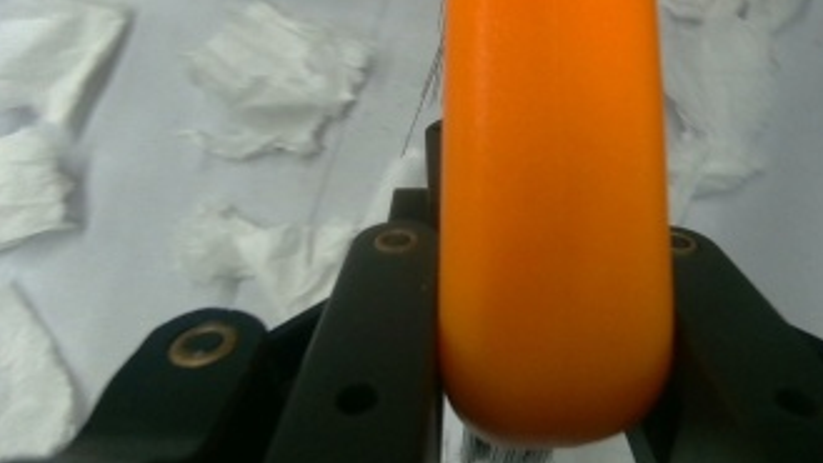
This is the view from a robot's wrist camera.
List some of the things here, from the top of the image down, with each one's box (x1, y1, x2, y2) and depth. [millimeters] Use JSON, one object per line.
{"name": "crumpled white tissue", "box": [185, 3, 373, 160], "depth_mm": 171}
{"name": "crumpled white tissue", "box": [175, 205, 355, 323], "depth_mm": 162}

